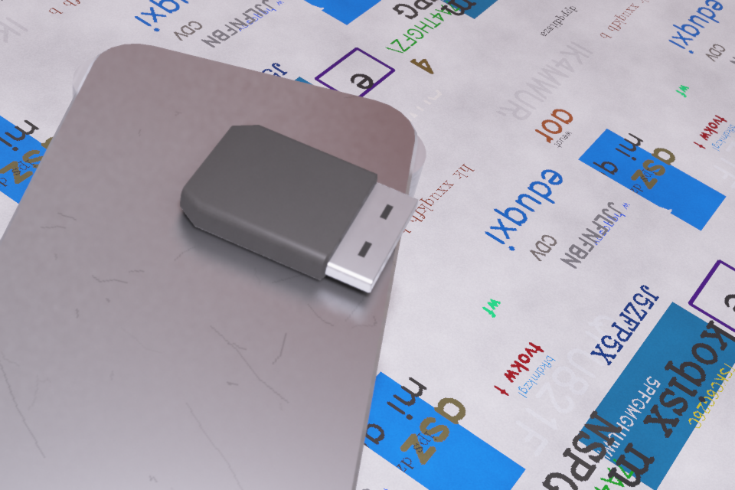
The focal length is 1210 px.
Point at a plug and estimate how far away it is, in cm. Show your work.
Pixel: (297, 206)
Endpoints: (201, 163), (394, 246)
Size in pixels = sqrt((394 - 201)**2 + (246 - 163)**2) = 210 px
Actual size ~ 5.3 cm
Distance from the camera = focal length * actual size / size in pixels = 1210 * 5.3 / 210 = 30.5 cm
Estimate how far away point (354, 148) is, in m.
0.331
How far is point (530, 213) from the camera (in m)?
0.574
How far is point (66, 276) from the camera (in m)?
0.282
